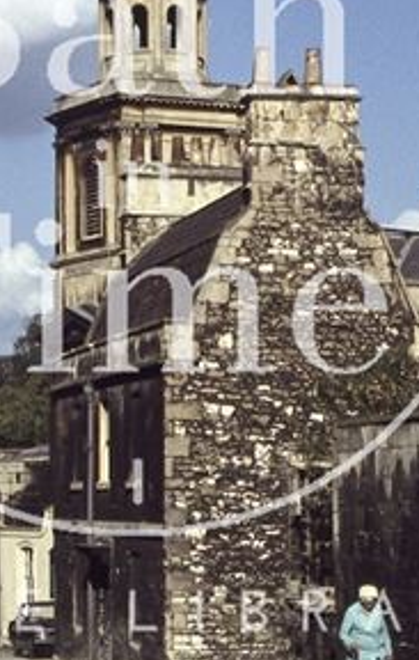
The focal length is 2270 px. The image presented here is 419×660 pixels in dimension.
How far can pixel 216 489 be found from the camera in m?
37.6

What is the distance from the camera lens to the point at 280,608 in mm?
38171

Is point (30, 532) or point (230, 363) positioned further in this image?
point (30, 532)

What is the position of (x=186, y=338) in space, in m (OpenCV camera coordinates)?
(-0.38, 0.13, 37.80)

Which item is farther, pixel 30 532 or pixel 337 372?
pixel 30 532

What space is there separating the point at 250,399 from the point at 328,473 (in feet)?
7.06

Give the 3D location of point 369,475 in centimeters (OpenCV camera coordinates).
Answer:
(199, 180, 2848)

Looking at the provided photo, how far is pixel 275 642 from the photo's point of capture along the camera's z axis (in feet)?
125

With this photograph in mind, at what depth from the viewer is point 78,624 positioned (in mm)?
43425

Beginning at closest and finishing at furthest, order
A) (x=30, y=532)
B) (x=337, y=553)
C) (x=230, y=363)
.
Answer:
(x=337, y=553) → (x=230, y=363) → (x=30, y=532)

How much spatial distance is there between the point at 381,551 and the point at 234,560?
9.84 m

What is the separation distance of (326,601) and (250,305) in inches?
283

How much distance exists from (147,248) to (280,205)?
9894mm

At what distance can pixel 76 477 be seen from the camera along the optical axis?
43.7 m

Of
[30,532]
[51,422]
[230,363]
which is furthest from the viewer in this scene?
[30,532]

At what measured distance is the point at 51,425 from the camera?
46354 mm

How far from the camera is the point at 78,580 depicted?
43409 millimetres

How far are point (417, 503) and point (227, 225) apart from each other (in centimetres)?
1274

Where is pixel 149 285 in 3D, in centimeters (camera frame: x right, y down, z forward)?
(-111, -83, 4251)

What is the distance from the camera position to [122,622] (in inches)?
1574

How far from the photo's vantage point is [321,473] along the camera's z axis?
37971 millimetres

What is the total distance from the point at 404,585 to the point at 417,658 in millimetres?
942

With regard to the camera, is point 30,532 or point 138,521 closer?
point 138,521
